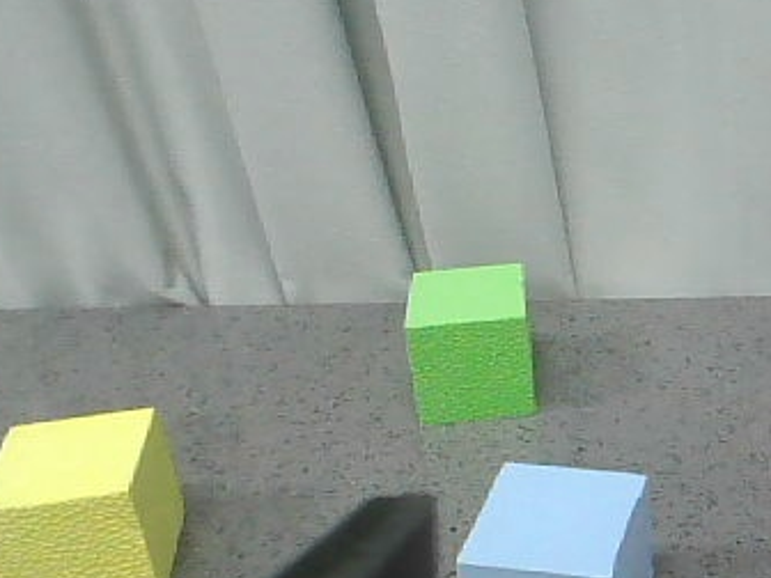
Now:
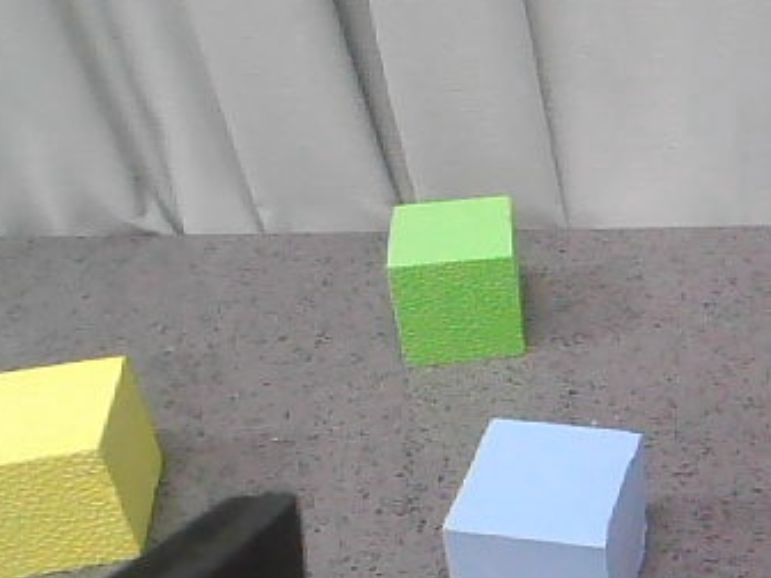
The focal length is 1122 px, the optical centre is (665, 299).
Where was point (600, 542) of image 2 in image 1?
[607, 574]
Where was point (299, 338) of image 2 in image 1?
[318, 399]
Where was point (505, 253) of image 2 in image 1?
[519, 314]
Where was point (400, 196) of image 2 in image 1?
[417, 266]
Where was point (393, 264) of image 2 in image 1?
[411, 326]
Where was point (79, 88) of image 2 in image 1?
[116, 165]
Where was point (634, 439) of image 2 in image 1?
[640, 481]
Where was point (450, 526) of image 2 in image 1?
[464, 561]
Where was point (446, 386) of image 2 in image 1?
[459, 443]
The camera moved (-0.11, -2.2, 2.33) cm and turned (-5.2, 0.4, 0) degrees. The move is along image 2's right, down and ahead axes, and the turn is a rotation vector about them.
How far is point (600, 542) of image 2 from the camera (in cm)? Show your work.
Match in image 1: (607, 574)
Lens distortion: small
With the camera's turn undone = (607, 574) rotated by (5.2, -0.4, 0) degrees = (600, 468)
Shift in y = 468 - 542 = -74 px
Pixels from centre = 468 - 299 = 169 px
Depth = (focal length × move down - pixels from centre × move ahead) / shift = (1122 × (-2.2) - 169 × 2.33) / (-74) = (-2468.4 - 393.77) / (-74) = -2862.17 / (-74) = 38.7 cm
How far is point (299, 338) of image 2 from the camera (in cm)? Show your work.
Match in image 1: (318, 399)
Lens distortion: small
With the camera's turn undone = (318, 399) rotated by (5.2, -0.4, 0) degrees = (311, 297)
Shift in y = 297 - 338 = -41 px
Pixels from centre = 297 - 299 = -2 px
Depth = (focal length × move down - pixels from centre × move ahead) / shift = (1122 × (-2.2) - (-2) × 2.33) / (-41) = (-2468.4 - (-4.66)) / (-41) = -2463.74 / (-41) = 60.1 cm
